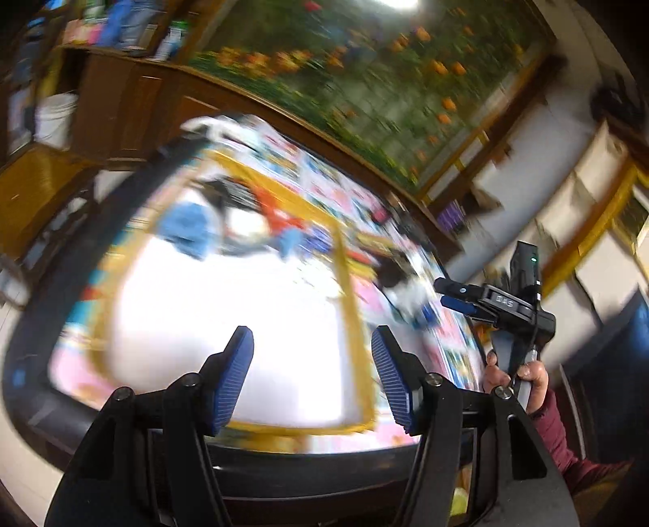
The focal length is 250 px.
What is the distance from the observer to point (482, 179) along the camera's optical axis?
5.487 ft

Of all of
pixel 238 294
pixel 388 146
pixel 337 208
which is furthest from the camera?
pixel 388 146

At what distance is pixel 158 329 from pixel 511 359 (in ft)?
1.077

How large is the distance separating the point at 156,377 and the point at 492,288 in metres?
0.288

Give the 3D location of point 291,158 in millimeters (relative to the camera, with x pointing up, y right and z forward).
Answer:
(276, -54, 598)

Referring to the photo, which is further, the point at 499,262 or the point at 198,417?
the point at 499,262

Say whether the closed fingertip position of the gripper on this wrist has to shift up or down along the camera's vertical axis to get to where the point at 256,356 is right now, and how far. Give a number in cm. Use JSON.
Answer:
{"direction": "down", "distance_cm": 4.1}

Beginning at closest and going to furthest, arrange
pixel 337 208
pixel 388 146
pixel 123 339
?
pixel 123 339
pixel 337 208
pixel 388 146

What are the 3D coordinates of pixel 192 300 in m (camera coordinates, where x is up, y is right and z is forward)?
(-0.029, -0.101, 0.193)

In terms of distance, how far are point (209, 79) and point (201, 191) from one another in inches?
47.15

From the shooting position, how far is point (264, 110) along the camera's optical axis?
44.46 inches

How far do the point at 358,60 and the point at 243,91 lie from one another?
656 millimetres

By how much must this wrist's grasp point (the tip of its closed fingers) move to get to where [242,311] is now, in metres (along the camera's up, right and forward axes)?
(-0.006, -0.063, 0.089)

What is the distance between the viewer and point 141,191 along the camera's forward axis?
233 millimetres

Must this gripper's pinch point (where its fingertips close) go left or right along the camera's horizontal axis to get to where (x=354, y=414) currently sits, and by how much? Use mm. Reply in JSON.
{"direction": "right", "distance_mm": 42}

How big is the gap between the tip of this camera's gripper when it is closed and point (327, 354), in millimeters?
130

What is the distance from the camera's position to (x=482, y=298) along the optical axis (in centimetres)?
19.5

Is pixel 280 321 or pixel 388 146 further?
pixel 388 146

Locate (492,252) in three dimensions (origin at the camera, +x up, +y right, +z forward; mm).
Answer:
(103, 1347, 1516)

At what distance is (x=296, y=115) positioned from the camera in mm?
1221

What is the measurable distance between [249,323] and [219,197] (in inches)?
5.54

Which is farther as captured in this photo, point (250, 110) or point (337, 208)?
point (250, 110)

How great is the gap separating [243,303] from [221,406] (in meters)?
0.159

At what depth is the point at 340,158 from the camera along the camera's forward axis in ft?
4.449

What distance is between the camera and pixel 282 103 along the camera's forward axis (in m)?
1.171

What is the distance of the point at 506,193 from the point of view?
150.1cm

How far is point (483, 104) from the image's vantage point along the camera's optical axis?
1149mm
